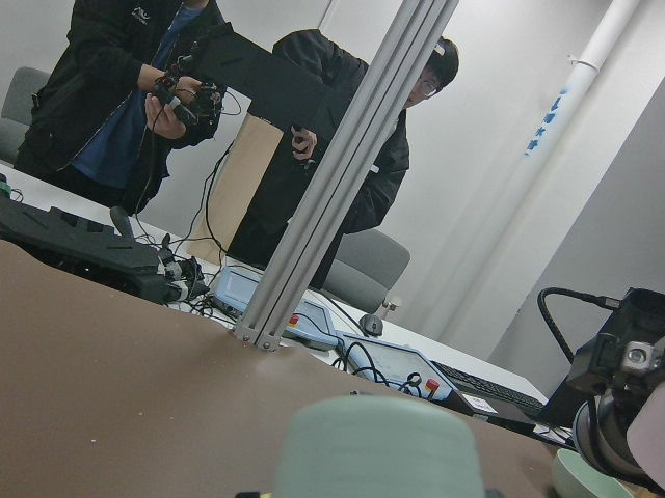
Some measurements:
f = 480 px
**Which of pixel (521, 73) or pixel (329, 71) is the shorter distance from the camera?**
pixel (329, 71)

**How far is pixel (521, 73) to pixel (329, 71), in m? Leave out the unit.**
1.79

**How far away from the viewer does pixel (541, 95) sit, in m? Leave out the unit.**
2.88

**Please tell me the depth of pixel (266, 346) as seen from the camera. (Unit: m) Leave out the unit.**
0.72

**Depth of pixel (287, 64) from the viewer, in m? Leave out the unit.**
1.18

